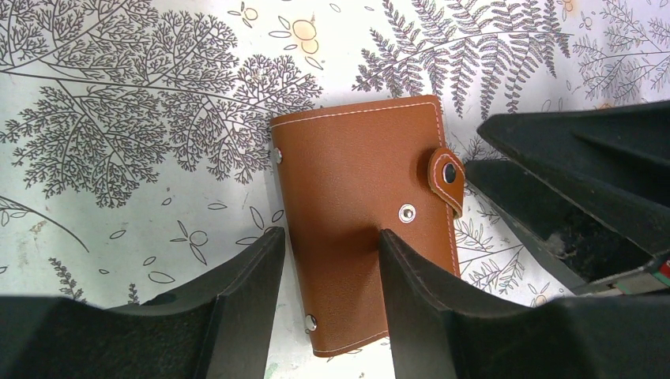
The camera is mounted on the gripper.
the spot at (167, 103) z distance from camera (inches) = 5.4
the spot at (498, 209) observed depth (inches) = 7.1
the spot at (248, 41) depth (inches) = 5.8
